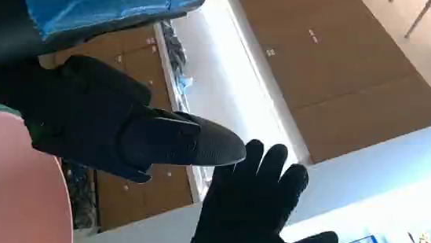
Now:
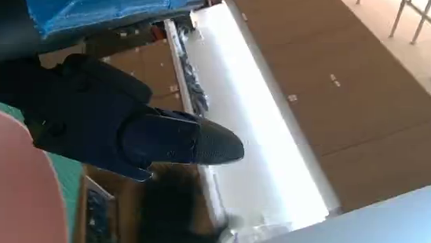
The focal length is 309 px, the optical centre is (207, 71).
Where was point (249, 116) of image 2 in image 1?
[226, 70]
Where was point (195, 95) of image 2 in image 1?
[172, 48]
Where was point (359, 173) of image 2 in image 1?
[330, 126]
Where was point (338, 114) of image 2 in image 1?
[314, 69]
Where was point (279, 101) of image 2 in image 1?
[257, 55]
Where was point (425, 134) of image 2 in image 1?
[393, 89]
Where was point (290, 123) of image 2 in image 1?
[266, 77]
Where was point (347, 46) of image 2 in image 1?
[327, 1]
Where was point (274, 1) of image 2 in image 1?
out of view
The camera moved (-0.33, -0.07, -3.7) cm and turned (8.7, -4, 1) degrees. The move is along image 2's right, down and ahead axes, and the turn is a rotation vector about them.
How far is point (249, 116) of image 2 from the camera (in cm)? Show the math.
Match in image 1: (226, 70)
Lens distortion: small
Without the rotation = (226, 70) rotated by (-8.7, 4, -1) degrees = (249, 117)
Disparity in y = 117 - 116 = 1 px, too small to triangulate
Estimated depth ≈ 219.3 cm
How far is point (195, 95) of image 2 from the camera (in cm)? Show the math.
Match in image 1: (172, 48)
Lens distortion: small
Without the rotation = (172, 48) rotated by (-8.7, 4, -1) degrees = (194, 95)
Disparity in x = 194 - 195 = -1 px, too small to triangulate
Estimated depth ≈ 230.2 cm
